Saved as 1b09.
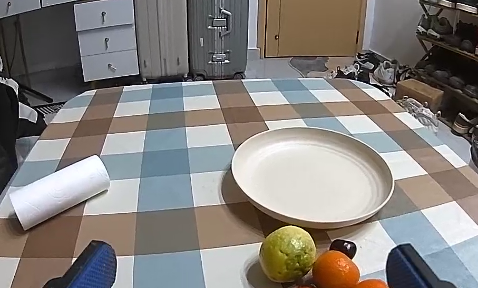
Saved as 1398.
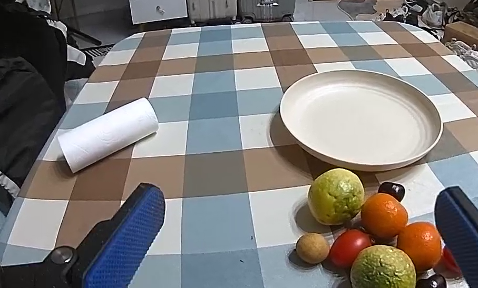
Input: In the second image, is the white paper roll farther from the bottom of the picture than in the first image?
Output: yes
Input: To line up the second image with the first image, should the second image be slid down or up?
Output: down
